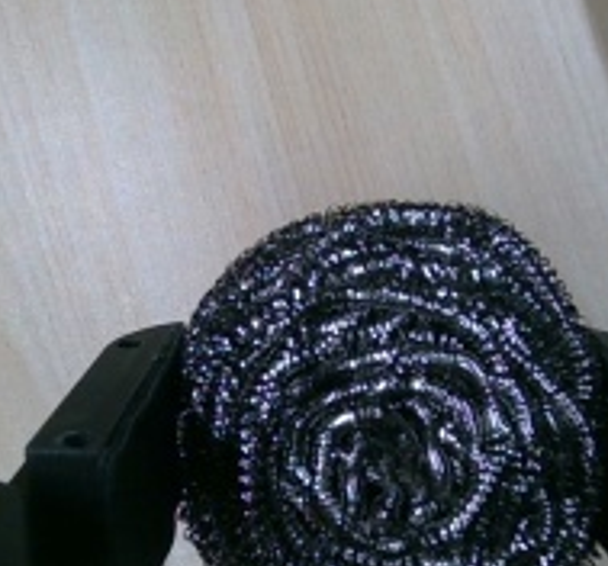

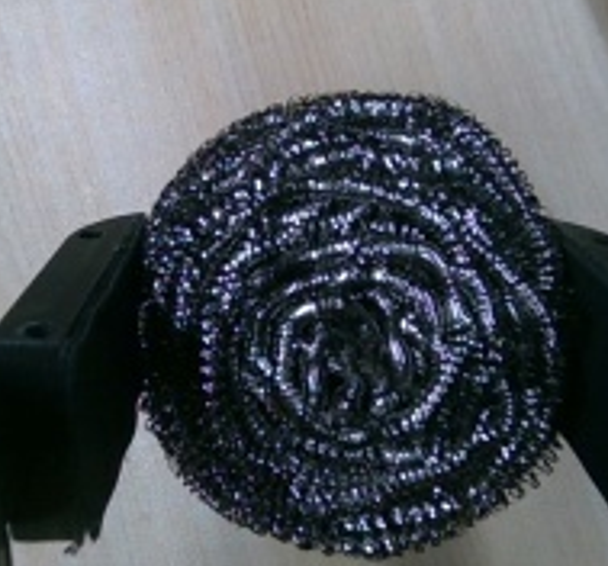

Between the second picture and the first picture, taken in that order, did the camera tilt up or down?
up
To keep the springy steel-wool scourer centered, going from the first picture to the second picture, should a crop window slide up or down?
up
